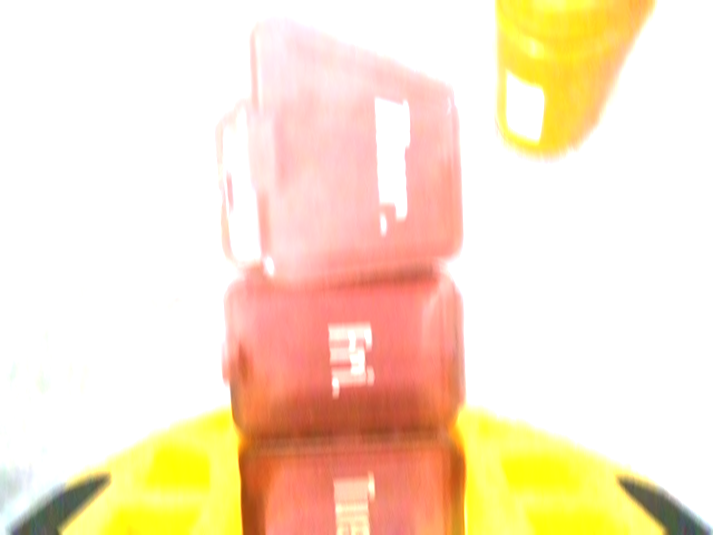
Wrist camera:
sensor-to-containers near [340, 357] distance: 2.8 inches
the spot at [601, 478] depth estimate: 2.5 inches
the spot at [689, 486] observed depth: 7.2 inches
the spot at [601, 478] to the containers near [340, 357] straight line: 1.7 inches
